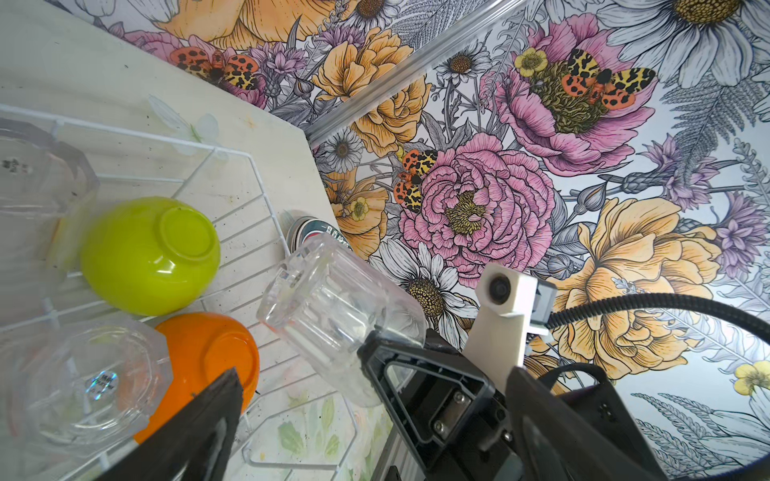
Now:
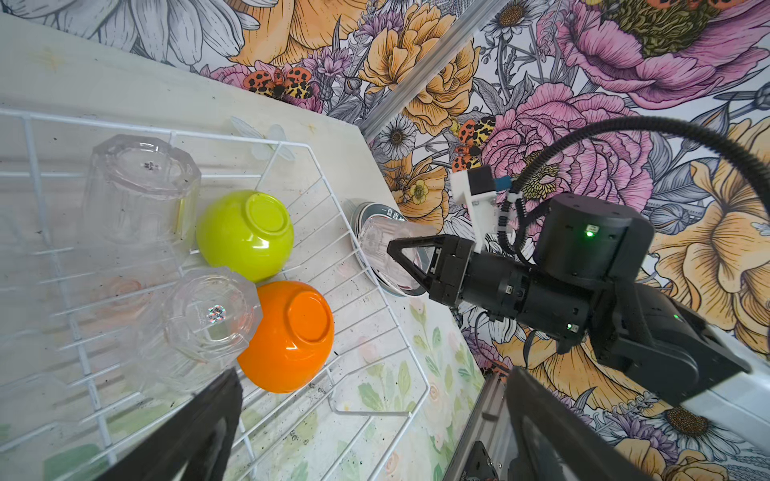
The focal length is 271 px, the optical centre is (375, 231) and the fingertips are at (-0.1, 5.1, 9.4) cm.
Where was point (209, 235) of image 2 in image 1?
[101, 256]
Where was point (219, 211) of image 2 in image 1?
[120, 222]
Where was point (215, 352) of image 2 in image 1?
[94, 442]
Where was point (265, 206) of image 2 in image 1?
[186, 224]
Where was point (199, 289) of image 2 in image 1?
[80, 352]
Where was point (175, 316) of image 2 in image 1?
[34, 402]
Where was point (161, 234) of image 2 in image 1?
[22, 260]
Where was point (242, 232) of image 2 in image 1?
[151, 252]
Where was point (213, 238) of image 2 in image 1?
[107, 261]
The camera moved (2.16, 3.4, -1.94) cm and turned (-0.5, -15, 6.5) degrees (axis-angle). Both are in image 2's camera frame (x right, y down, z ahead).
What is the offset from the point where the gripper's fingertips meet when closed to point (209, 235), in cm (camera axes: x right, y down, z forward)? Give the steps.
In image 1: (101, 256)
Lens distortion: small
Without the rotation = (101, 256) rotated by (0.5, 15, -6.5) degrees = (220, 271)
Shift in y = 271 - 235 = 36 px
Pixels from centre = 271 - 231 = 40 px
Depth = (focal length * move down - pixels from centre * move ahead) / shift = (271 * 3.4 - 40 * (-1.94)) / 36 = (921.4 - (-77.6)) / 36 = 999 / 36 = 27.8 cm
Right of the camera = (x - centre x) * depth / focal length = (209 - 375) * 27.8 / 271 = -17.0 cm
Down from the camera = (y - centre y) * depth / focal length = (235 - 231) * 27.8 / 271 = 0.4 cm
Offset = (right, down, depth) - fingertips = (-17.0, 0.4, 27.8) - (-0.1, 5.1, 9.4) = (-16.9, -4.7, 18.4) cm
Between the fingers? no
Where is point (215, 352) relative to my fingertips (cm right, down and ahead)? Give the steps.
In image 1: (94, 442)
Lens distortion: small
Without the rotation = (94, 442) rotated by (0.5, 15, -6.5) degrees = (232, 422)
Shift in y = 422 - 352 = 70 px
Pixels from centre = 422 - 231 = 191 px
Depth = (focal length * move down - pixels from centre * move ahead) / shift = (271 * 3.4 - 191 * (-1.94)) / 70 = (921.4 - (-370.54)) / 70 = 1291.94 / 70 = 18.5 cm
Right of the camera ~ -11.0 cm
Down from the camera ~ 7.7 cm
Offset = (right, down, depth) - fingertips = (-11.0, 7.7, 18.5) - (-0.1, 5.1, 9.4) = (-10.9, 2.6, 9.1) cm
Between the fingers? no
